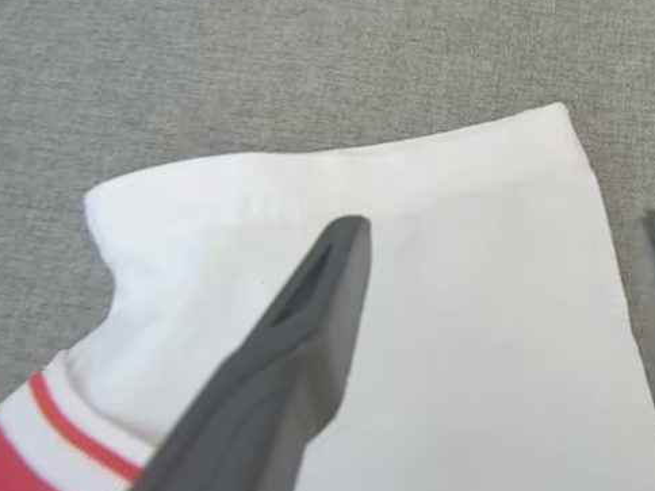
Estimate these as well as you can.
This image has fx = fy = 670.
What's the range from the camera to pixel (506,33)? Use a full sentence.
In camera coordinates, pixel (506,33) has a depth of 16.8 centimetres.
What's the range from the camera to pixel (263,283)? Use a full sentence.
In camera coordinates, pixel (263,283) has a depth of 16.2 centimetres.
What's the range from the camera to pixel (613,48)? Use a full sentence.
In camera coordinates, pixel (613,48) has a depth of 16.0 centimetres.
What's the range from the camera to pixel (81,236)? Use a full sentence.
In camera coordinates, pixel (81,236) has a depth of 18.1 centimetres.
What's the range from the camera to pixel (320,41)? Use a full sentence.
In camera coordinates, pixel (320,41) has a depth of 18.0 centimetres.
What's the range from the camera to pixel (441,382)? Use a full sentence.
In camera coordinates, pixel (441,382) has a depth of 14.9 centimetres.
